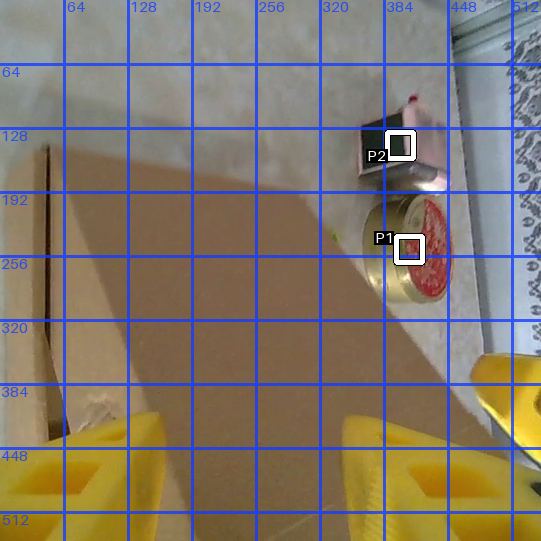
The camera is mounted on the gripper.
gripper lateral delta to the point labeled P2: 121 mm to the right
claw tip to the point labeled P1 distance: 315 mm
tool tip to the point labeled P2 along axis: 302 mm
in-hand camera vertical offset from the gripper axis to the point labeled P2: 8 mm up
